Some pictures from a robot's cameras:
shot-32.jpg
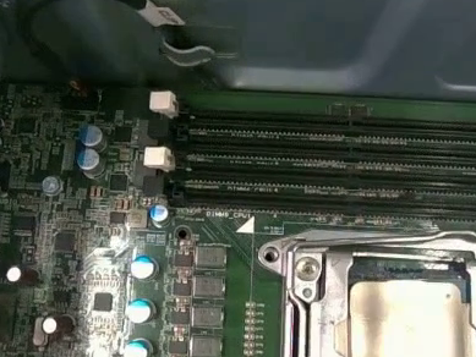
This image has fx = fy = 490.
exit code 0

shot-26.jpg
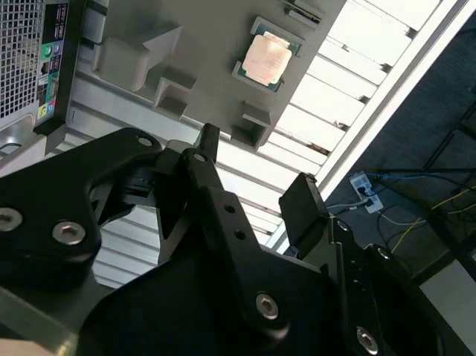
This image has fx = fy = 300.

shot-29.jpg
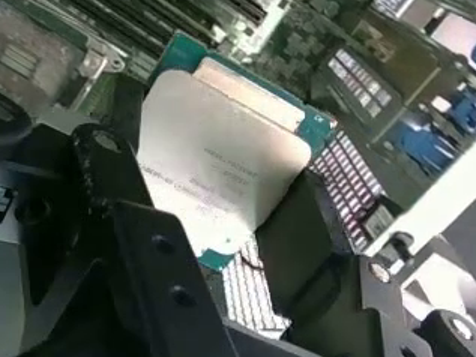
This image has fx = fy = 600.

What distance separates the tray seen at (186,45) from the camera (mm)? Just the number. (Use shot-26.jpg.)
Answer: 314
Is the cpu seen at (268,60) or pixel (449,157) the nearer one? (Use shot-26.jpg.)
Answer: cpu seen at (268,60)
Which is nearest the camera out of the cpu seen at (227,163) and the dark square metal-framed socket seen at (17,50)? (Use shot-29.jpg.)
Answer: cpu
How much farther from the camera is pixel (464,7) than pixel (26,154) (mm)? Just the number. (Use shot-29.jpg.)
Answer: 154
